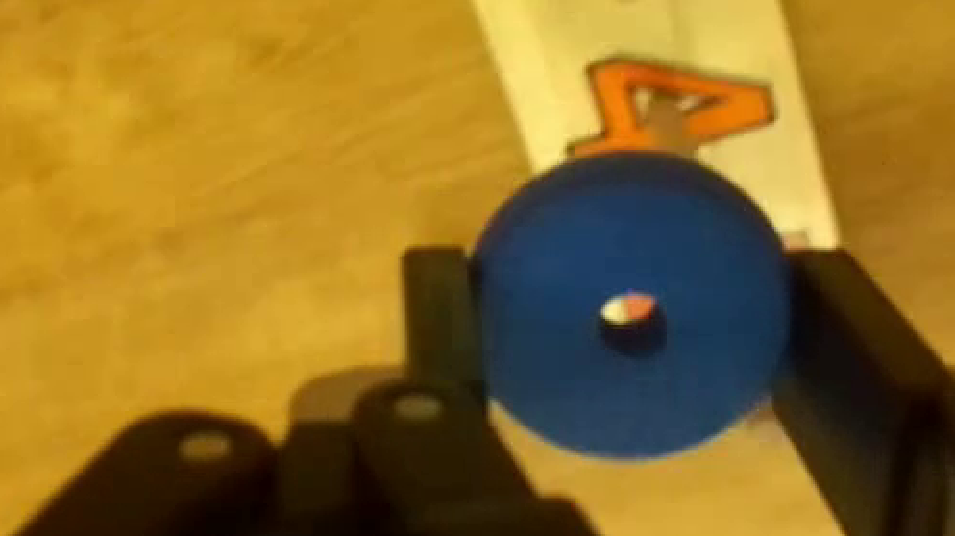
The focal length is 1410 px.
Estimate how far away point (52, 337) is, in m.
0.316
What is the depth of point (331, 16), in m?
0.277
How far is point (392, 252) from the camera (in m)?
0.303
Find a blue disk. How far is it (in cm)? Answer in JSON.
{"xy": [633, 237], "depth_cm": 15.8}
